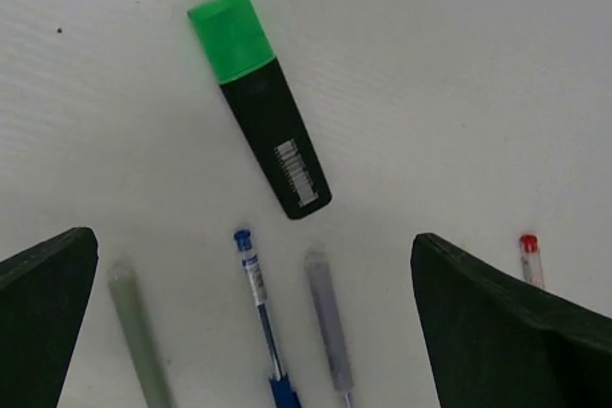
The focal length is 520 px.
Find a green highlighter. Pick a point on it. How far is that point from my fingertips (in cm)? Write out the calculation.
Where the fingertips would meet: pixel (250, 240), depth ≈ 14.9 cm
Green highlighter: pixel (226, 24), depth ≈ 20.8 cm
Forward = object depth - fingertip depth = 20.8 - 14.9 = 5.9 cm
Right of the fingertips ≈ -1.2 cm
Down from the fingertips ≈ -7.9 cm
Distance = √(forward² + right² + down²) = √(5.9² + (-1.2)² + (-7.9)²) = 9.9 cm
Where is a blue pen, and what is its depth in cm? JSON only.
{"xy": [285, 399], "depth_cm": 27.3}
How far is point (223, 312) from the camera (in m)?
0.259
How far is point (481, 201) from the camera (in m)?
0.276
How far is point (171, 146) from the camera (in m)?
0.231
